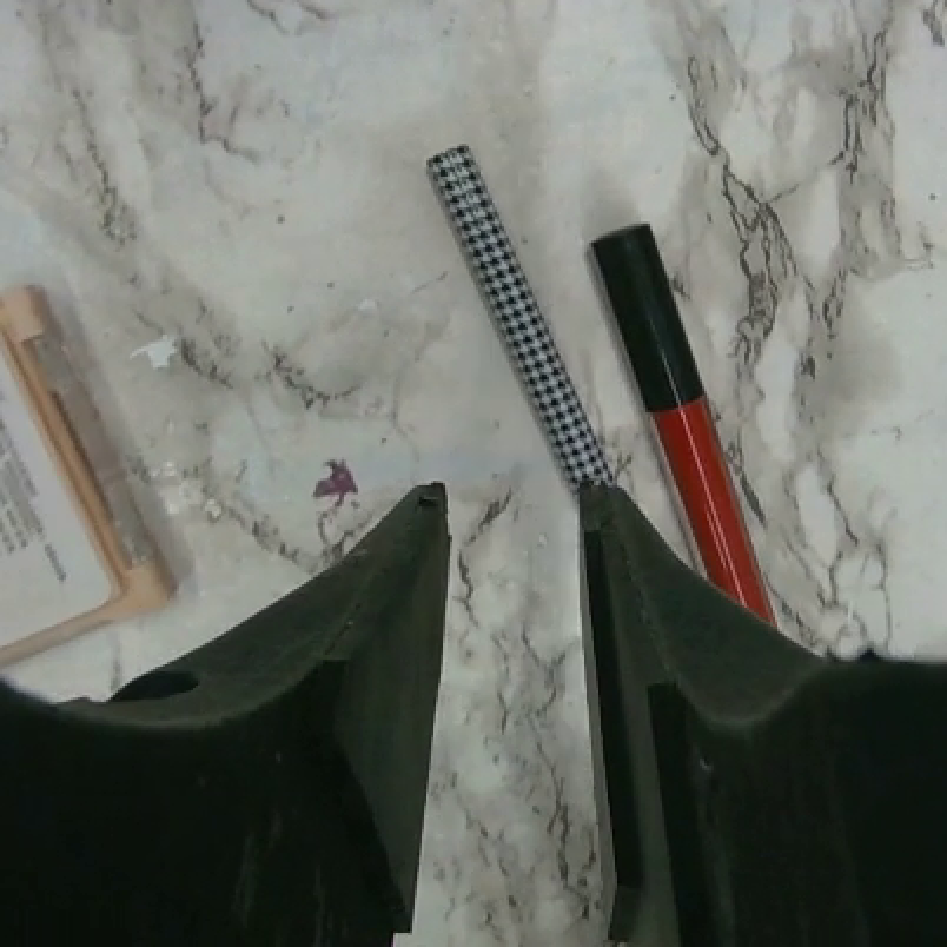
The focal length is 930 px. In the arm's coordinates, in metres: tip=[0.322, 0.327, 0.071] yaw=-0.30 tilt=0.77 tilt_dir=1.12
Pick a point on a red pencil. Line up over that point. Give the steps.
Red pencil: at (627, 257)
Spot straight below the gripper: (492, 450)
Error right in the image ≈ 0.028 m
Error up in the image ≈ 0.041 m
Image right, in the arm's axes = (cos(yaw), sin(yaw)) = (cos(-0.30), sin(-0.30)) = (0.955, -0.296)
Image up, in the arm's axes = (-sin(yaw), cos(yaw)) = (0.296, 0.955)
Move = error right * image right + error up * image up = 0.028 * (0.955, -0.296) + 0.041 * (0.296, 0.955) = (0.039, 0.031) m
Target = tip + move = (0.322, 0.327) + (0.039, 0.031) = (0.361, 0.358) m
Distance to move = sqrt(0.039^2 + 0.031^2) = 0.050 m
Already lined up (within 0.02 m)? 0.050 >= 0.02, so no
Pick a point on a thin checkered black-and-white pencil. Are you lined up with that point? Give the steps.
Thin checkered black-and-white pencil: at (455, 175)
Spot straight below the gripper: (492, 450)
Error right in the image ≈ -0.007 m
Error up in the image ≈ 0.059 m
Image right, in the arm's axes = (cos(yaw), sin(yaw)) = (cos(-0.30), sin(-0.30)) = (0.955, -0.296)
Image up, in the arm's axes = (-sin(yaw), cos(yaw)) = (0.296, 0.955)
Move = error right * image right + error up * image up = -0.007 * (0.955, -0.296) + 0.059 * (0.296, 0.955) = (0.011, 0.058) m
Target = tip + move = (0.322, 0.327) + (0.011, 0.058) = (0.333, 0.385) m
Distance to move = sqrt(0.011^2 + 0.058^2) = 0.059 m
Lined up (within 0.02 m)? 0.059 >= 0.02, so no
